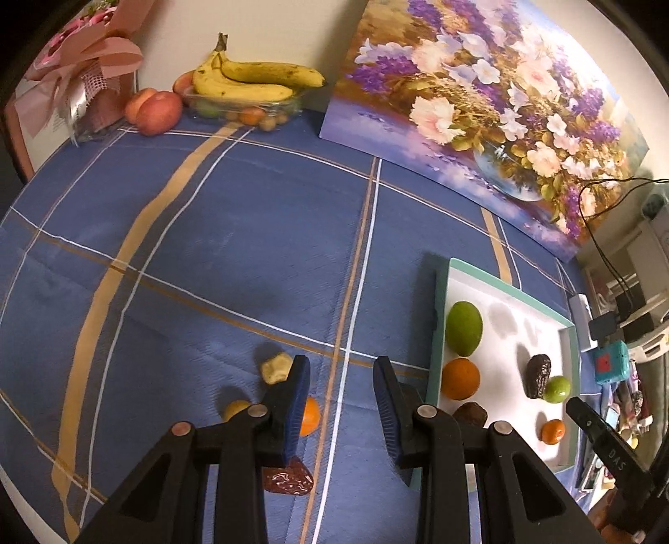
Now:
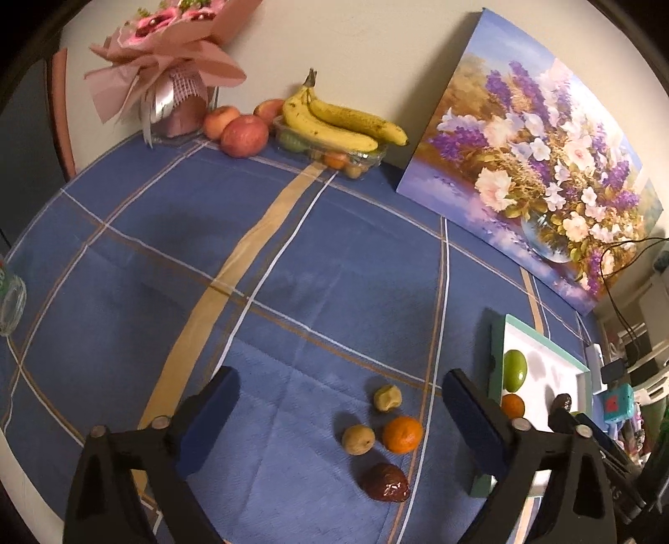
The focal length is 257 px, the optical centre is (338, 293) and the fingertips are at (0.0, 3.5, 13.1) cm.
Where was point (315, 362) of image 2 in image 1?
[197, 331]
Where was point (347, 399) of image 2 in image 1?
[233, 370]
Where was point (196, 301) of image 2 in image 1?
[99, 283]
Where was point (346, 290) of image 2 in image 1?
[240, 247]
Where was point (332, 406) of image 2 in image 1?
[215, 380]
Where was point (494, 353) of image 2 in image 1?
[437, 306]
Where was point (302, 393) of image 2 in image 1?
[181, 365]
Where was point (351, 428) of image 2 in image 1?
[232, 404]
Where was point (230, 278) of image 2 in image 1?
[125, 254]
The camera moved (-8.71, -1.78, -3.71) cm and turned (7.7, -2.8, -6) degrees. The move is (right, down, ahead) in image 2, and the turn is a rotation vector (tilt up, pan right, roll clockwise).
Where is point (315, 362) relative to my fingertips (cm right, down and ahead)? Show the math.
In image 1: (197, 331)
Lens distortion: too large to triangulate
Depth ≈ 22.0 cm
Right of the camera ≈ -2.0 cm
Down from the camera ≈ 6.1 cm
From the fingertips = (right, down, depth) - fingertips = (-2.0, 6.1, 22.0) - (0.0, 3.5, 13.1) = (-2.0, 2.6, 8.9) cm
Between the fingers? no
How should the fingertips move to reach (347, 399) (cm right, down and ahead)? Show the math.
In image 1: (233, 370)
Lens distortion: too large to triangulate
Depth ≈ 21.0 cm
Right of the camera ≈ 0.8 cm
Down from the camera ≈ 9.1 cm
From the fingertips = (right, down, depth) - fingertips = (0.8, 9.1, 21.0) - (0.0, 3.5, 13.1) = (0.8, 5.6, 7.9) cm
Between the fingers? no
